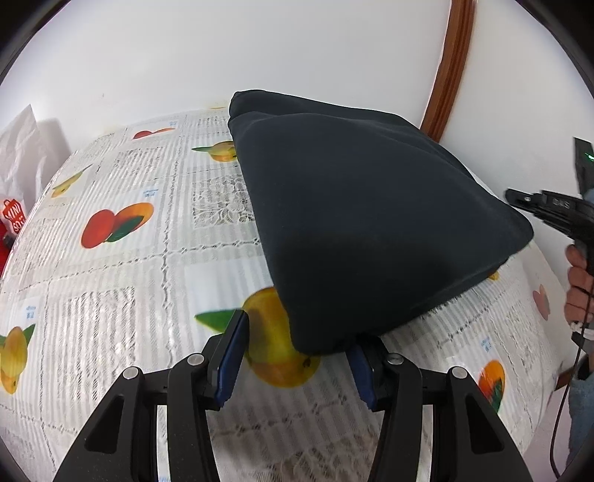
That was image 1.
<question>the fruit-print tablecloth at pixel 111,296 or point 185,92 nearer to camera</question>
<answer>fruit-print tablecloth at pixel 111,296</answer>
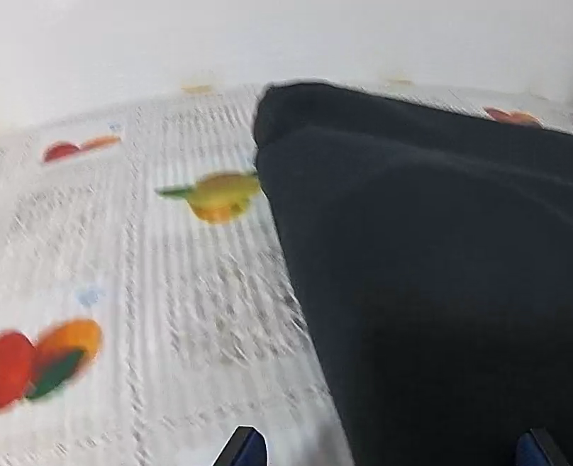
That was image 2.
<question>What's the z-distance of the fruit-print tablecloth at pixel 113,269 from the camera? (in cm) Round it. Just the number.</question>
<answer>23</answer>
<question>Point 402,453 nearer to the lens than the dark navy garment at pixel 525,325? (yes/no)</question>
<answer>Yes</answer>
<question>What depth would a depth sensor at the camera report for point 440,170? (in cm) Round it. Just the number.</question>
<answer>20</answer>
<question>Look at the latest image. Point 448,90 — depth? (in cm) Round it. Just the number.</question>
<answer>50</answer>
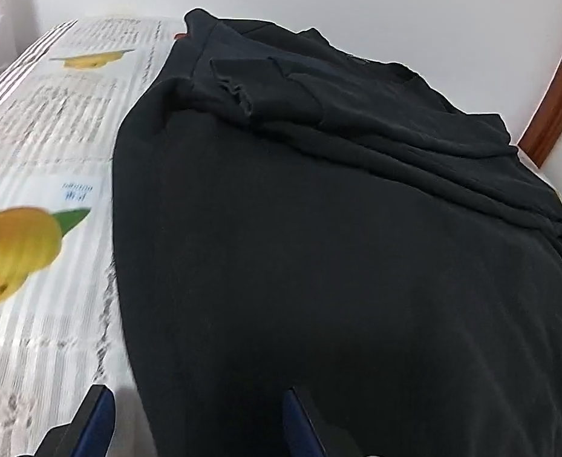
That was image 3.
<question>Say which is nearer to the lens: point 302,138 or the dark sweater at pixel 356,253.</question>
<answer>dark sweater at pixel 356,253</answer>
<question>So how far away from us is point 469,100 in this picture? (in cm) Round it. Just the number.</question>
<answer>63</answer>
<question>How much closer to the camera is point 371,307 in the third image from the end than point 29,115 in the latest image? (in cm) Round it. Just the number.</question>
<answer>10</answer>
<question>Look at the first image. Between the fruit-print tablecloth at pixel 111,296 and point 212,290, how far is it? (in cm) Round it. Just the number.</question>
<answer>7</answer>
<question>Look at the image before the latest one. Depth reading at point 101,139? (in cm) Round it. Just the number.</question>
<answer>37</answer>
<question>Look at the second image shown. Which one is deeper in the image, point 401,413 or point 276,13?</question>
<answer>point 276,13</answer>
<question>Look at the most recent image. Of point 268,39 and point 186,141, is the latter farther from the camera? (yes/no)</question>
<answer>No</answer>
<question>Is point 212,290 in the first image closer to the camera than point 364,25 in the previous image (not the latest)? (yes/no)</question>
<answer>Yes</answer>
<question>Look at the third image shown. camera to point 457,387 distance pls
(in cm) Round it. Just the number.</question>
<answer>14</answer>
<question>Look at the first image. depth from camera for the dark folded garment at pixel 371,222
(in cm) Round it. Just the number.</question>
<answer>12</answer>
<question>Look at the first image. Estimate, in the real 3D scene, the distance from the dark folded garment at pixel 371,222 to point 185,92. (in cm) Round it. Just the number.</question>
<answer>44</answer>
